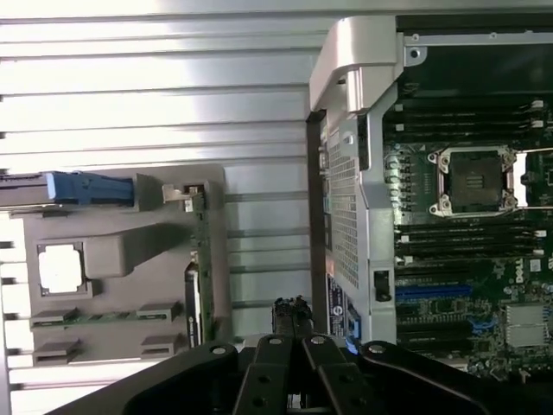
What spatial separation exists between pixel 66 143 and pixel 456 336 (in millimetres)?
479

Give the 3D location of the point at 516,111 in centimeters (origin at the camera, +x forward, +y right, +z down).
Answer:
(36.0, 25.7, -10.6)

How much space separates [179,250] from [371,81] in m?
0.261

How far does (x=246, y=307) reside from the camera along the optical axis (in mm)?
382

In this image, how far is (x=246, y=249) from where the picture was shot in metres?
0.381

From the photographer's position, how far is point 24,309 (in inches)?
14.75

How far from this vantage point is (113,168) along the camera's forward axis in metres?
0.373

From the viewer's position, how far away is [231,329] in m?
0.377

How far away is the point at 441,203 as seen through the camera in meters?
0.362

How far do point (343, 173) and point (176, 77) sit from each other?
0.224 meters

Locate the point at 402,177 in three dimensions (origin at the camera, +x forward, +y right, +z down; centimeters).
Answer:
(36.1, 13.4, -3.6)

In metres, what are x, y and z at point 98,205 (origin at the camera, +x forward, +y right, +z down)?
(0.272, -0.143, -0.005)

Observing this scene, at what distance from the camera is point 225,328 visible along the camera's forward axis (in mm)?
371

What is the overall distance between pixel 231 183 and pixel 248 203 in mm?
29

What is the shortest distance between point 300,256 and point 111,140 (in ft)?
0.802

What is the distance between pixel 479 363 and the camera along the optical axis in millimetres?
372

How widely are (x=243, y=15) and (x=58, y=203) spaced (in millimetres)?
280

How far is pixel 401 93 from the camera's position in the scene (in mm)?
342
